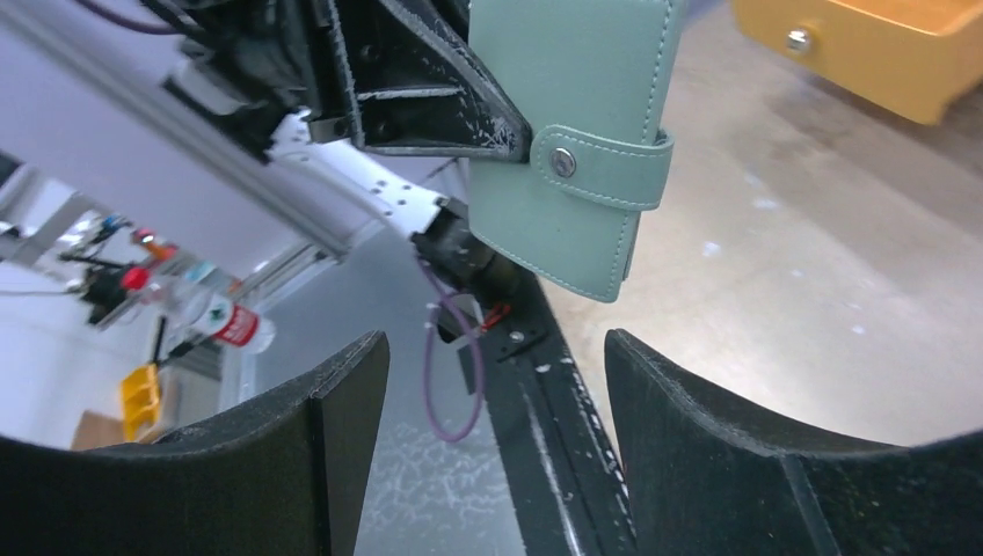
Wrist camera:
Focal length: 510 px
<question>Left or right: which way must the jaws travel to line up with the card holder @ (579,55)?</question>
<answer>Right.</answer>
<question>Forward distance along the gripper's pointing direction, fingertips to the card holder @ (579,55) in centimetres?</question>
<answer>6.3 centimeters.</answer>
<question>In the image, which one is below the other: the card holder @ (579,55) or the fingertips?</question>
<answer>The fingertips.</answer>
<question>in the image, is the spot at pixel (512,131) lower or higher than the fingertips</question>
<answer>Higher.</answer>
